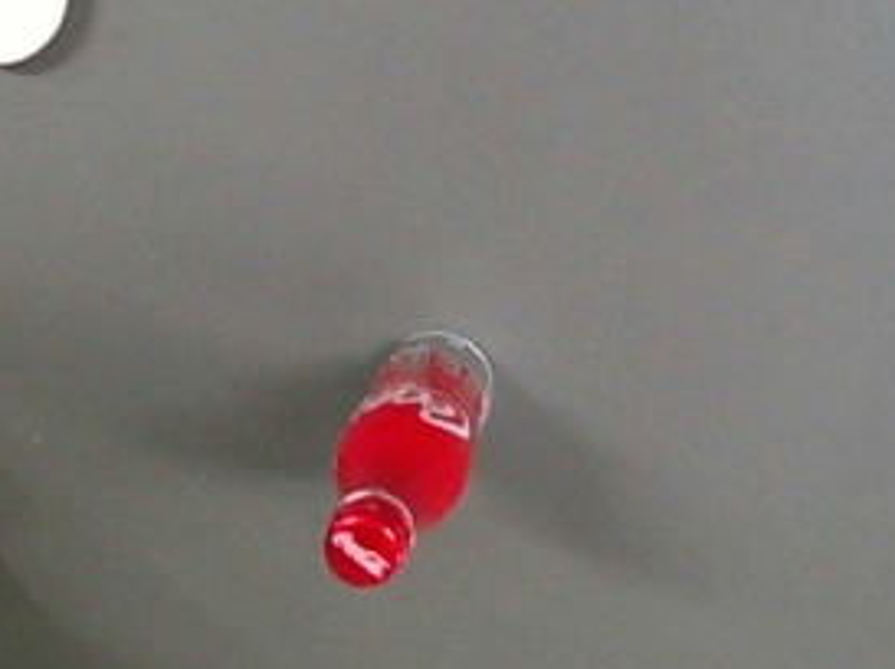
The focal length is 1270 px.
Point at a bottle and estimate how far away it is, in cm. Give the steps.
Location: (408, 450)
Edge pixels: (345, 431), (463, 489)
Apparent size = √((463 − 345)² + (489 − 431)²) = 131 px
Physical size ≈ 5.1 cm
Depth = focal length × physical size / apparent size = 1270 × 5.1 / 131 = 49.4 cm
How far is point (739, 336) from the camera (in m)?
0.587
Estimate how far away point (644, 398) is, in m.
0.598
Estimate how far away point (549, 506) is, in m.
0.614
